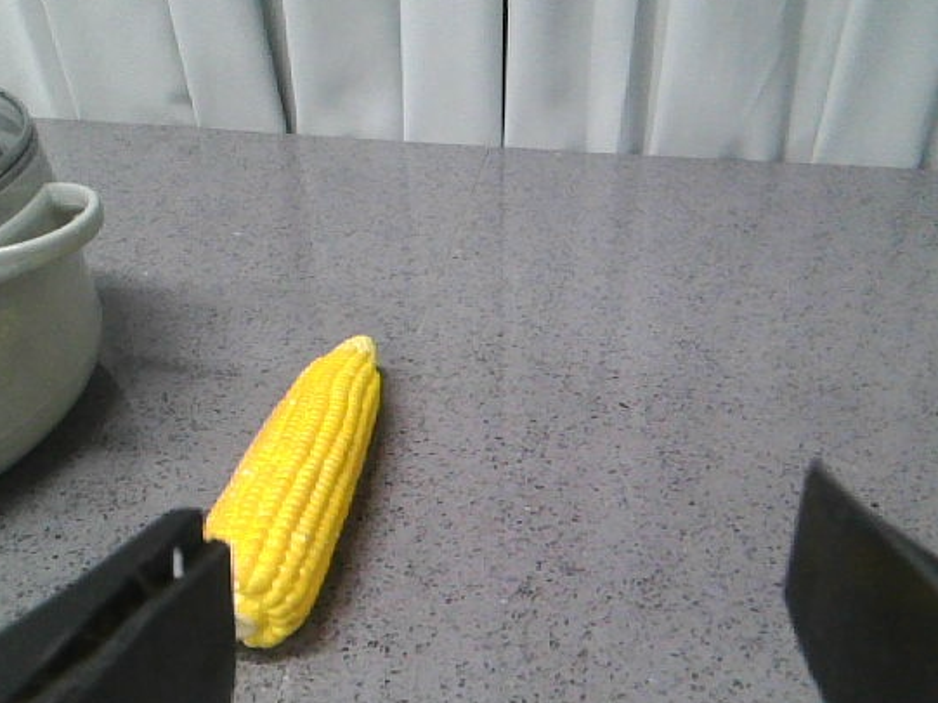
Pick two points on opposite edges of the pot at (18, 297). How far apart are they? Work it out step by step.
Physical size ≈ 16.8 cm
Edge pixels: (20, 105), (20, 455)
Size in pixels = 455 - 105 = 350 px
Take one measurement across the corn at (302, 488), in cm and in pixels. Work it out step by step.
Physical size ≈ 4.8 cm
Edge pixels: (237, 466), (349, 505)
Size in pixels = sqrt((349 - 237)^2 + (505 - 466)^2) = 119 px
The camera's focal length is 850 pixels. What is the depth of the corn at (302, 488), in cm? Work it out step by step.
Distance = focal length * physical size / size in pixels = 850 * 4.8 / 119 = 34.3 cm
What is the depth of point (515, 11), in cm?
70.2
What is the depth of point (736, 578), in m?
0.36
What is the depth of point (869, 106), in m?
0.71
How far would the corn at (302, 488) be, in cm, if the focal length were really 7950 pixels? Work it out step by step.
Distance = focal length * physical size / size in pixels = 7950 * 4.8 / 119 = 320.7 cm
